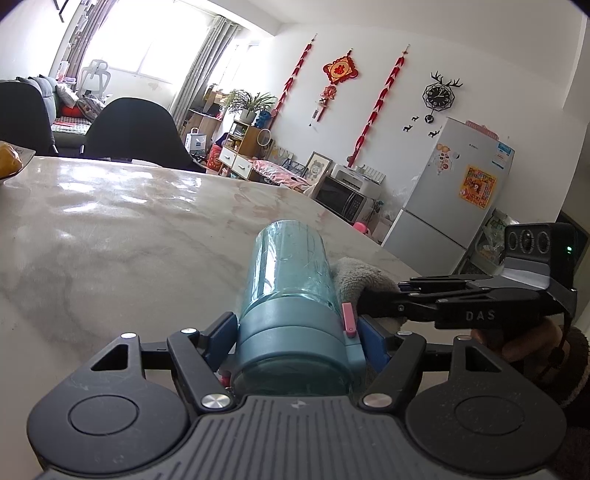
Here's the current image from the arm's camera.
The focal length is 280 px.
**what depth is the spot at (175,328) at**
about 6.7 inches

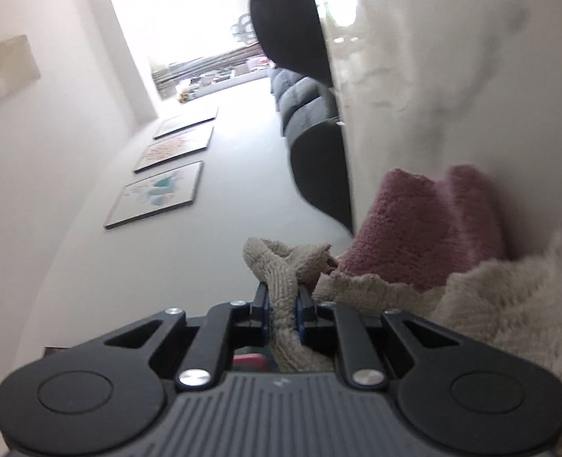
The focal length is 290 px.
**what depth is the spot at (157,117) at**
about 137.7 inches

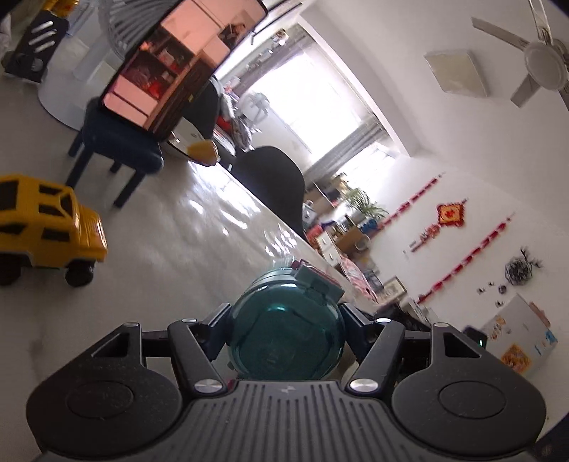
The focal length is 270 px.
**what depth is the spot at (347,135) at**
about 180.1 inches

